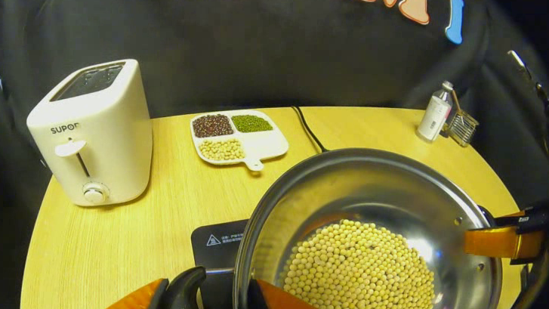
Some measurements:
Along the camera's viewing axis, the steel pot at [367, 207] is 23.8 centimetres out.
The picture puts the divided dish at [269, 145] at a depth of 40.1 centimetres.
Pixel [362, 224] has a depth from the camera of 23.3 centimetres.
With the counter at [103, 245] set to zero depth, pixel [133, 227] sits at 3.2 centimetres.
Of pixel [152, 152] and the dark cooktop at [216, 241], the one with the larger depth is pixel [152, 152].
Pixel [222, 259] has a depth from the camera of 19.0 centimetres.
